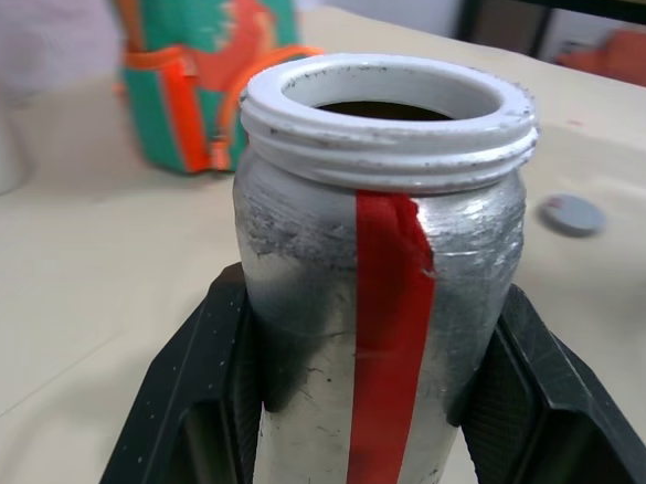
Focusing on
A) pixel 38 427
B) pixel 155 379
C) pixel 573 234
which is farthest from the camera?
pixel 573 234

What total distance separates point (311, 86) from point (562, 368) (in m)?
0.057

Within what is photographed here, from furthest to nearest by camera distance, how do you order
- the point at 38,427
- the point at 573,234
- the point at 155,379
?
the point at 573,234 → the point at 38,427 → the point at 155,379

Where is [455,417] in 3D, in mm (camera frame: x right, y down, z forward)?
(23, 30, 75)

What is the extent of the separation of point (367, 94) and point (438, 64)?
13mm

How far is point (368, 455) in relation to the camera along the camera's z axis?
0.073m

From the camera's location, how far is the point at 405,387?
64 millimetres

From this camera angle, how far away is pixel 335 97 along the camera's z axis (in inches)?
2.87

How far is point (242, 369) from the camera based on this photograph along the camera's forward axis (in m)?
0.065

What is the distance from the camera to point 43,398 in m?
0.242

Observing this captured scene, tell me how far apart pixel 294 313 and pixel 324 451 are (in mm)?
28

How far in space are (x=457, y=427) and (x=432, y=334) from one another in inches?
1.18

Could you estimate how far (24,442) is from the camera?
0.732 feet

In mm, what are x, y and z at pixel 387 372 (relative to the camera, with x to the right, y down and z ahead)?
(9, 19, 63)

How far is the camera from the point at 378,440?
2.78 inches

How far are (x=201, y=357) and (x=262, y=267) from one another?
1.6 cm

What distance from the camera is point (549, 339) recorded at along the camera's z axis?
0.065 m

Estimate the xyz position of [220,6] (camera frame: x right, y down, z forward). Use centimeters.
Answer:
(-7.9, -18.1, 33.2)

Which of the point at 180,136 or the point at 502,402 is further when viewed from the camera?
the point at 180,136

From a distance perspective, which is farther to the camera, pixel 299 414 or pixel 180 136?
pixel 180 136

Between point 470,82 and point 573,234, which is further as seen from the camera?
point 573,234

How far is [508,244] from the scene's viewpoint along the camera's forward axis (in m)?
0.060

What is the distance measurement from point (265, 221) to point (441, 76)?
0.124 ft
